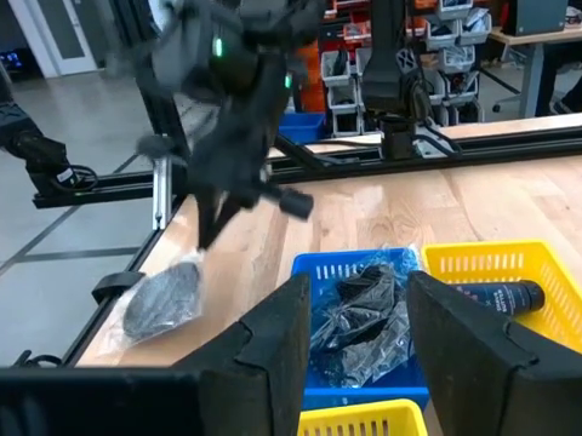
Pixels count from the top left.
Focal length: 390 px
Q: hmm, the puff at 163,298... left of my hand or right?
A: Left
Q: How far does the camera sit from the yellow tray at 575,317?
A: About 294 millimeters
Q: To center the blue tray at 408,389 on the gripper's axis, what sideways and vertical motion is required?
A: Right: 45 millimeters, then down: 131 millimeters
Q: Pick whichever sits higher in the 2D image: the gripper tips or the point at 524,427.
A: The gripper tips
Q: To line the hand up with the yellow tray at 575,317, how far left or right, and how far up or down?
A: Right: 183 millimeters, then down: 118 millimeters
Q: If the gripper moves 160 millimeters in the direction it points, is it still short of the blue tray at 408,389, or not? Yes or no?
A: No
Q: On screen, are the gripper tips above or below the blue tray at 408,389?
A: Above
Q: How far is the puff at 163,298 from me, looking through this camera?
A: About 427 millimeters
